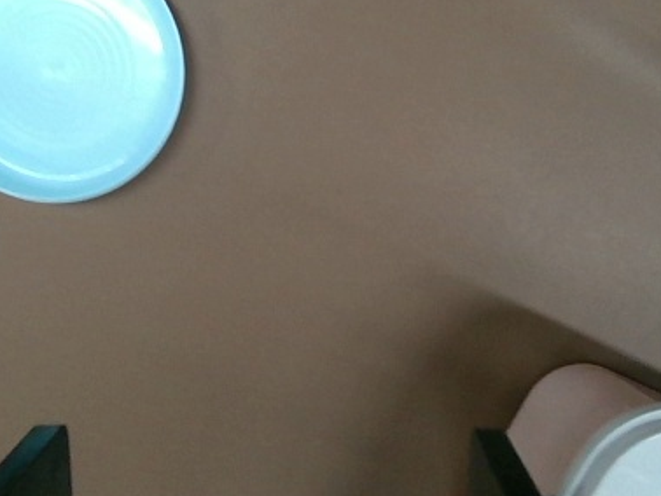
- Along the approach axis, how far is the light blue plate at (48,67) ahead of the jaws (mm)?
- 325 mm
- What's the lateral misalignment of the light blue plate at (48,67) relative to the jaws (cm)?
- 17.6 cm to the left
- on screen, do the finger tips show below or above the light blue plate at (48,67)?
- below
